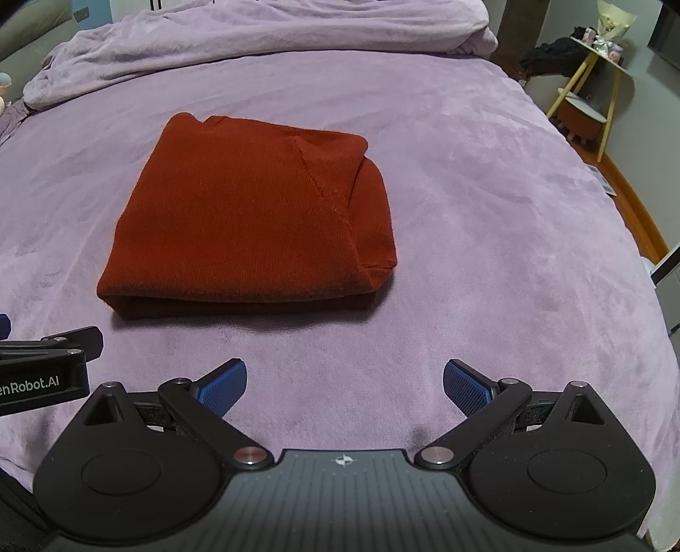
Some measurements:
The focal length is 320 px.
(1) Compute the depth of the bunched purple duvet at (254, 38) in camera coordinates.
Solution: 559 mm.
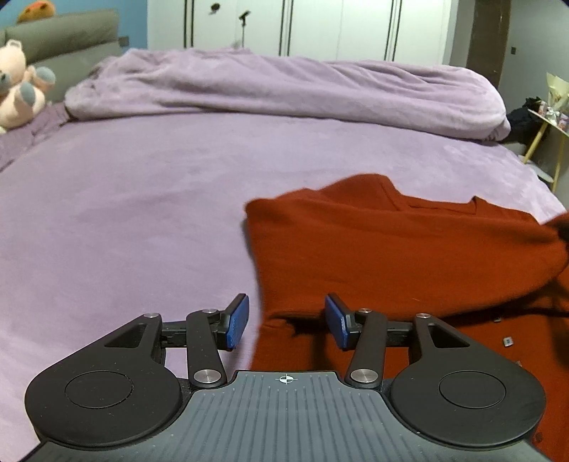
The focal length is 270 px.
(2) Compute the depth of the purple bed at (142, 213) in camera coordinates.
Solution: 274 mm.
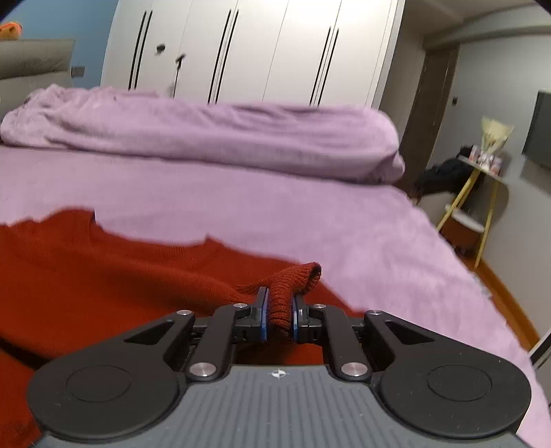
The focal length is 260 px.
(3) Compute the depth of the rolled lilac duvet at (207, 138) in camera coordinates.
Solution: 569 mm.
